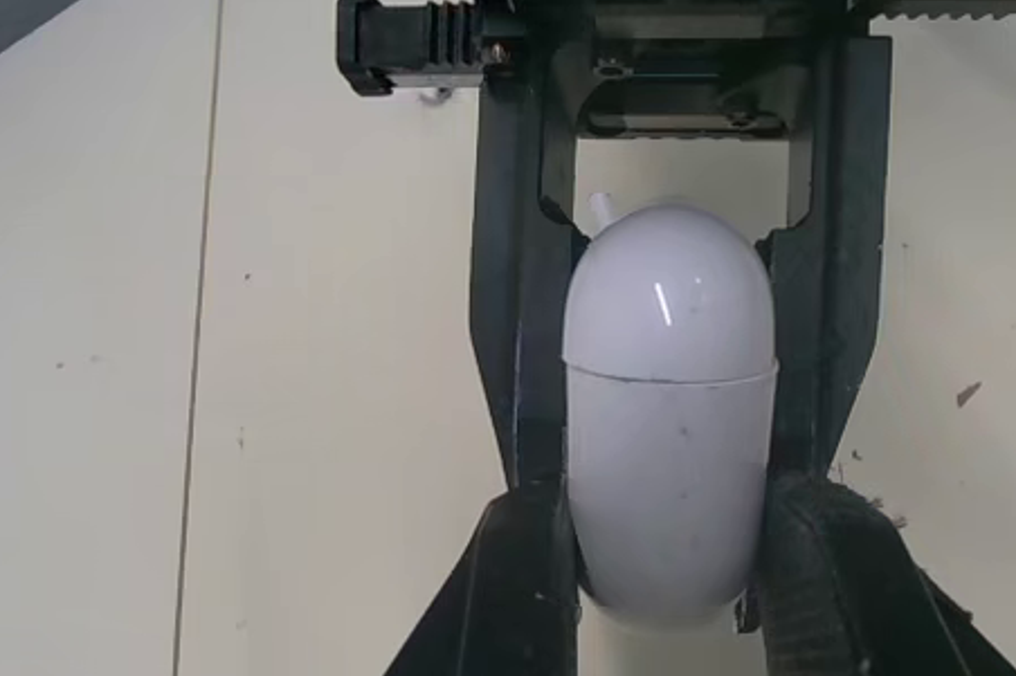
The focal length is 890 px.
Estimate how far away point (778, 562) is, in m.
0.083
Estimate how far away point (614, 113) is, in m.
0.136
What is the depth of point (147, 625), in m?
0.275
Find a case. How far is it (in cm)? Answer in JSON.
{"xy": [664, 405], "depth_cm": 7.9}
